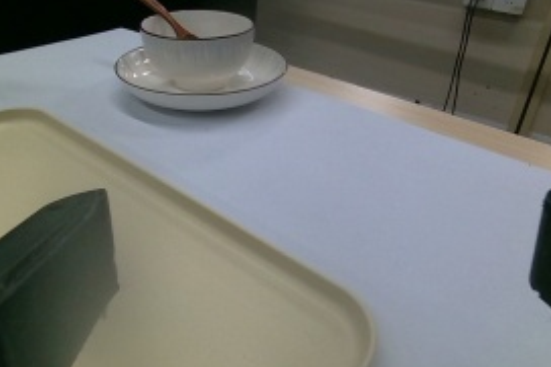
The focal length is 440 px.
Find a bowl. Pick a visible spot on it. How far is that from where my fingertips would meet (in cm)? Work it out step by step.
Where the fingertips would meet: at (317, 201), depth ≈ 11.2 cm
Bowl: at (201, 61), depth ≈ 41.3 cm
Ahead = object depth - fingertip depth = 41.3 - 11.2 = 30.1 cm
Right of the fingertips ≈ -8.5 cm
Down from the fingertips ≈ -11.4 cm
Total distance = sqrt(ahead^2 + right^2 + down^2) = sqrt(30.1^2 + (-8.5)^2 + (-11.4)^2) = 33.3 cm
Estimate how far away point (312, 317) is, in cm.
22.8
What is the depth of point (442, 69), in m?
1.462
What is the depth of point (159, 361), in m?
0.204
